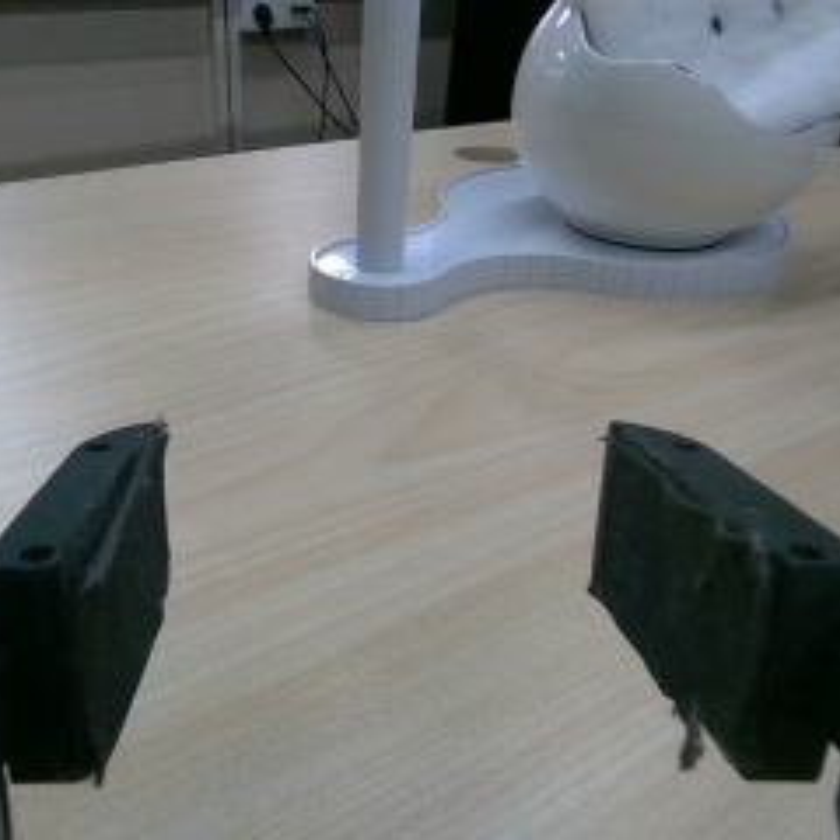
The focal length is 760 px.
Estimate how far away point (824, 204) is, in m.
0.436
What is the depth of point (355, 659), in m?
0.160
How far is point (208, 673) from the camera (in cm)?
15.6
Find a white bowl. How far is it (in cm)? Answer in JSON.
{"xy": [652, 166], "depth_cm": 29.3}
